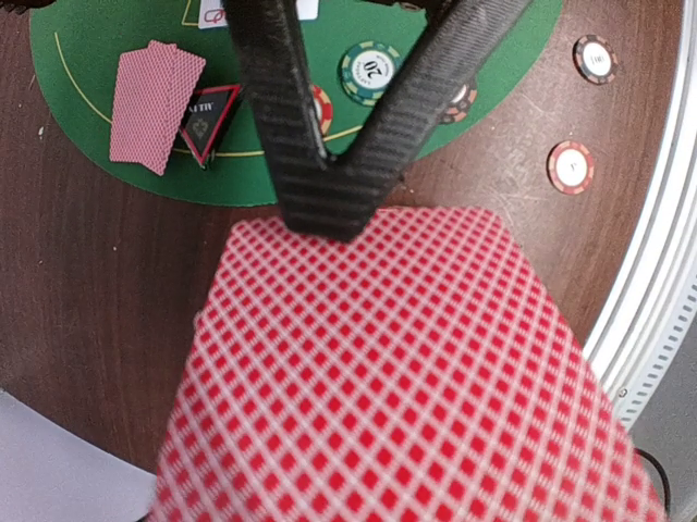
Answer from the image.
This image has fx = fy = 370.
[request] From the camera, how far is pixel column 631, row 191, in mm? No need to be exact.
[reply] 235
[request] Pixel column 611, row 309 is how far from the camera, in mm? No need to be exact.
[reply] 264
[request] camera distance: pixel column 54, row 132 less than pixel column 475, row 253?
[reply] Nope.
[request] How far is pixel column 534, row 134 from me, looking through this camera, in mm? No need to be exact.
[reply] 227
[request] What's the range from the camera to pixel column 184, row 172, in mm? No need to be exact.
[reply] 241
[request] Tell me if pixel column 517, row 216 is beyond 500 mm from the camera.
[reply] Nope.
